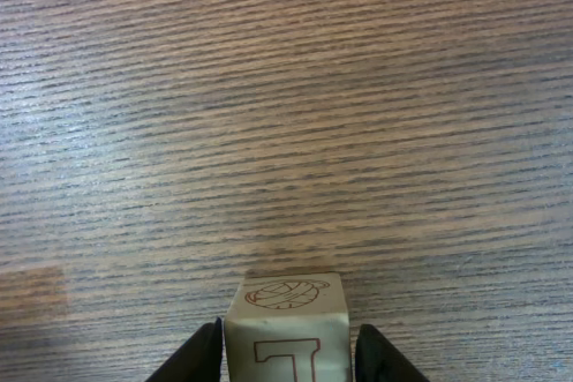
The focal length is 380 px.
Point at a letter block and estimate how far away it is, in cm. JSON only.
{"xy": [286, 326], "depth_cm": 8.6}
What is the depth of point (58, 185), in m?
0.116
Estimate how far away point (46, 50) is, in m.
0.109
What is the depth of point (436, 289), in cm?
11.6
